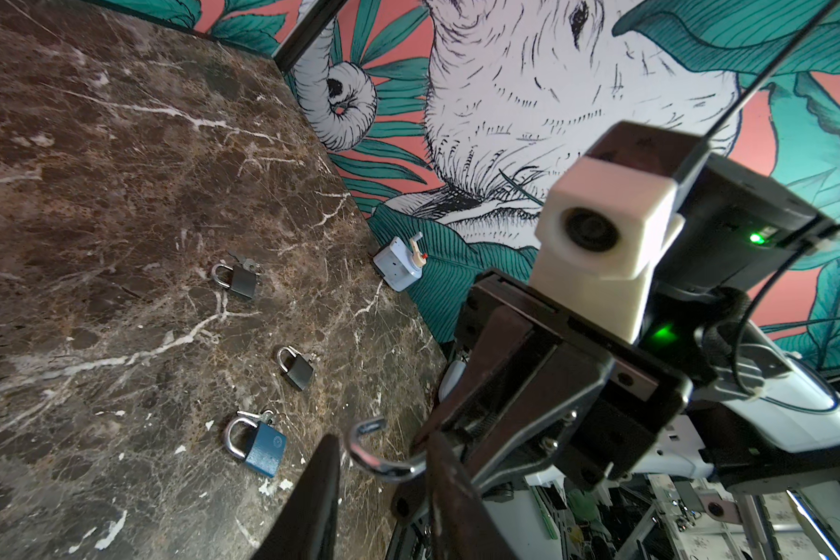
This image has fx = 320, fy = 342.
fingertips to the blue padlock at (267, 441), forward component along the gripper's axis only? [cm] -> approx. 14.8 cm
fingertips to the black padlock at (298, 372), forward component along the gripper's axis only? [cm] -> approx. 22.6 cm
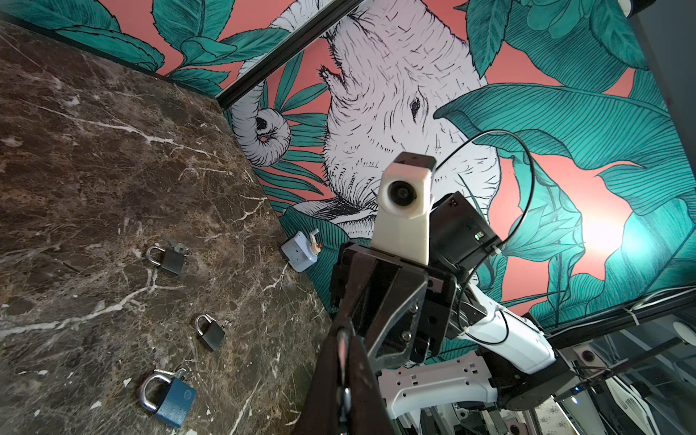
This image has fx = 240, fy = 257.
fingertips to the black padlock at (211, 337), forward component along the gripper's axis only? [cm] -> approx. 18.6 cm
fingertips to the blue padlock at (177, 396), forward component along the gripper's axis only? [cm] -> approx. 10.7 cm
